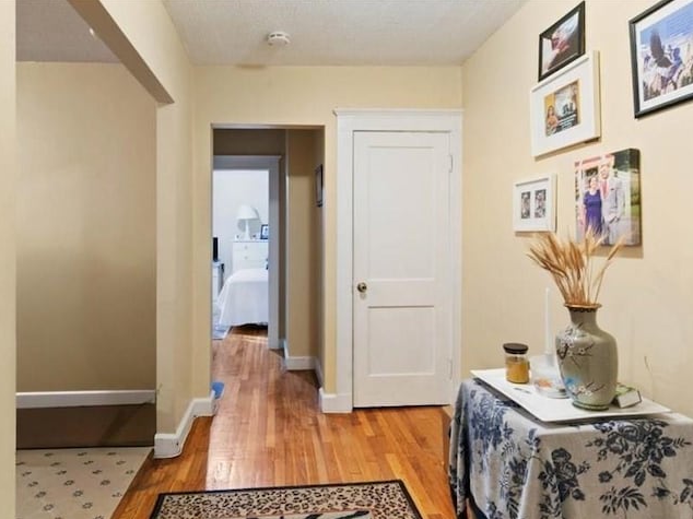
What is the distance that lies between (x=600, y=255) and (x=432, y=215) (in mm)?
1674

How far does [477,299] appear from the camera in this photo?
10.7 feet

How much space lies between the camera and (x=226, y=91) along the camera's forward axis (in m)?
3.44

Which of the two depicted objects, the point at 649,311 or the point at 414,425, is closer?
the point at 649,311

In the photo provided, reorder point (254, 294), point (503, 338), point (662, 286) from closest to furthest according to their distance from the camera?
point (662, 286), point (503, 338), point (254, 294)

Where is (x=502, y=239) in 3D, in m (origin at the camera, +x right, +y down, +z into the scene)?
(0.90, -0.11, 2.89)

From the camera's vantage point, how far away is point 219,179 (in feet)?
32.7

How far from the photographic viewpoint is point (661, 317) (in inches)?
65.4

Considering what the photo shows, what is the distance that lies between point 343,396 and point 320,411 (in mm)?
198

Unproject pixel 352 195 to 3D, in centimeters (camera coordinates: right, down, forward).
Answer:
(4, -45, 352)

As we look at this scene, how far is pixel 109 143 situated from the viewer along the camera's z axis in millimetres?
3579

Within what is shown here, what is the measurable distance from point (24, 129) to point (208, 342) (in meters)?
1.98

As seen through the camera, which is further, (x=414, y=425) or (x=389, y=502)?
(x=414, y=425)

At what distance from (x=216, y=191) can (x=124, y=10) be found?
26.8 feet

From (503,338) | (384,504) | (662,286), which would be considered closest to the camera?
(662,286)

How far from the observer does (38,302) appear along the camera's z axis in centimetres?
358

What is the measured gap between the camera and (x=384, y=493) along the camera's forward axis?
2.38 meters

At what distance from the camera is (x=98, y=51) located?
328cm

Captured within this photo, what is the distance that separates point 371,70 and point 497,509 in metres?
2.89

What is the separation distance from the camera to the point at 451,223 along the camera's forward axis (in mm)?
3559

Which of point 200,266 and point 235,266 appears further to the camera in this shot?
point 235,266

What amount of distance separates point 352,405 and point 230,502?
1388 millimetres

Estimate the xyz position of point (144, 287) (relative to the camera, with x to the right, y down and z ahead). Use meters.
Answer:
(-1.46, 0.21, 3.64)
